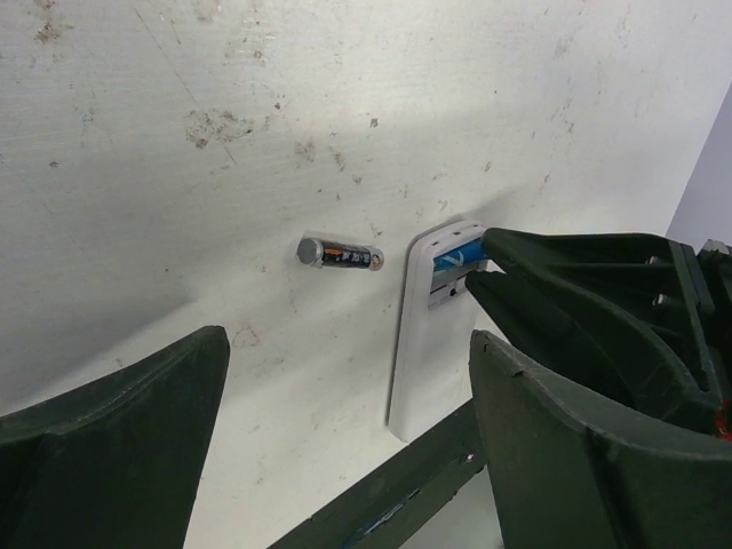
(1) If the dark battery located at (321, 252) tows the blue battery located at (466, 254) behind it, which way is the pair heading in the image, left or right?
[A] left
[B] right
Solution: A
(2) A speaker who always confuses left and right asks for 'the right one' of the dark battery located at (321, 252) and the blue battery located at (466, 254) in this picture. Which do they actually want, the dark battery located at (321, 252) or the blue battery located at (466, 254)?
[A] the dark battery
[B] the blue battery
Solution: A
